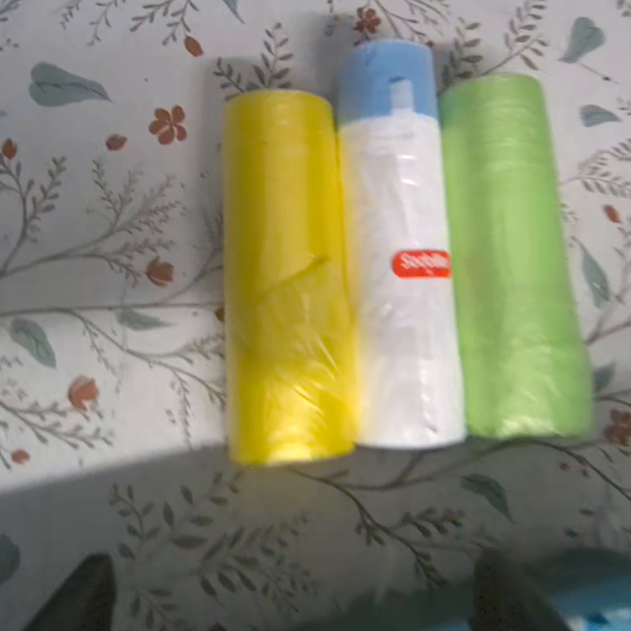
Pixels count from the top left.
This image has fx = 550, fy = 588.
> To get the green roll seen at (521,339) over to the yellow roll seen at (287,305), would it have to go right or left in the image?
left
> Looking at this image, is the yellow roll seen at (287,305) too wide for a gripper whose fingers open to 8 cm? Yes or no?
no
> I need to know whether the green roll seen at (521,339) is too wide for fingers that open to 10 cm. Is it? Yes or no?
no
